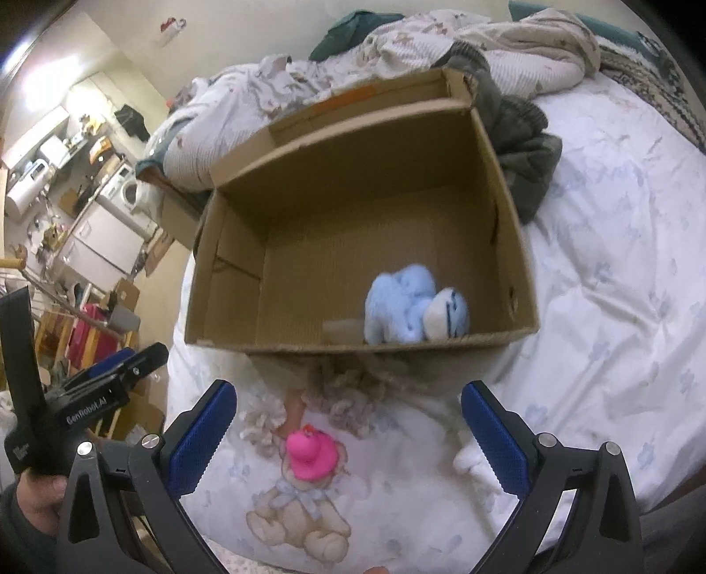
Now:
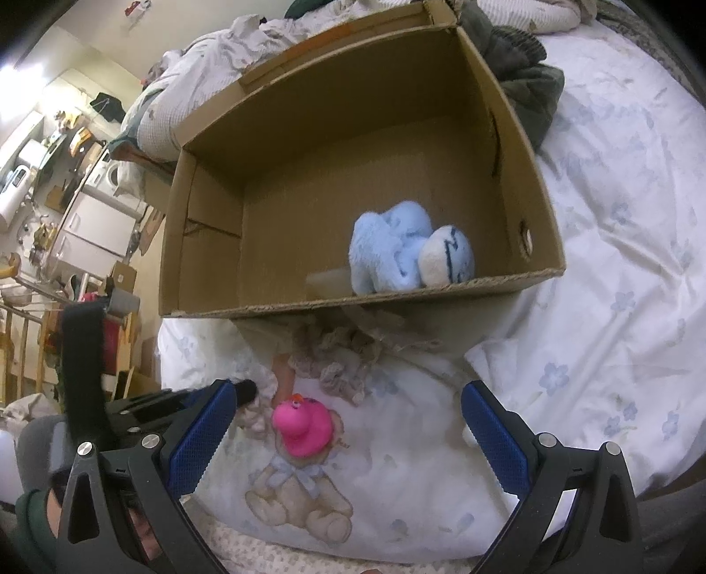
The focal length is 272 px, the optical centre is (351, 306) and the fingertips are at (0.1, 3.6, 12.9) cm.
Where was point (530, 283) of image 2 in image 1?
[513, 338]
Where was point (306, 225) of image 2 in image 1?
[325, 277]
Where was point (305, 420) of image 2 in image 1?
[314, 447]
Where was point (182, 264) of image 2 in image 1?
[209, 297]
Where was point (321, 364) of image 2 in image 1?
[332, 401]
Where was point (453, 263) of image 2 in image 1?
[452, 321]
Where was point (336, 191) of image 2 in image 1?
[353, 249]
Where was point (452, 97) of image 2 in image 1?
[461, 170]
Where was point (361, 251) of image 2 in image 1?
[377, 308]
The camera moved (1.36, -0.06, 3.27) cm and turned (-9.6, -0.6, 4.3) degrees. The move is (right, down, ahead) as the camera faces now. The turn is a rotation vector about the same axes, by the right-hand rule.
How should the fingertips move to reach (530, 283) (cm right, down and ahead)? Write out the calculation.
Match in image 1: (513, 338)
Lens distortion: too large to triangulate
Depth ≈ 11.9 cm
Right of the camera ≈ 9.3 cm
Down from the camera ≈ -1.2 cm
From the fingertips = (right, down, depth) - fingertips = (9.3, -1.2, 11.9) - (0.1, 3.6, 12.9) = (9.2, -4.8, -1.0) cm
Between the fingers? no
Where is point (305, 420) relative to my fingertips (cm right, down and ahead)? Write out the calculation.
Match in image 1: (314, 447)
Lens distortion: too large to triangulate
Depth ≈ 18.0 cm
Right of the camera ≈ -3.3 cm
Down from the camera ≈ 8.1 cm
From the fingertips = (right, down, depth) - fingertips = (-3.3, 8.1, 18.0) - (0.1, 3.6, 12.9) = (-3.4, 4.5, 5.1) cm
Between the fingers? no
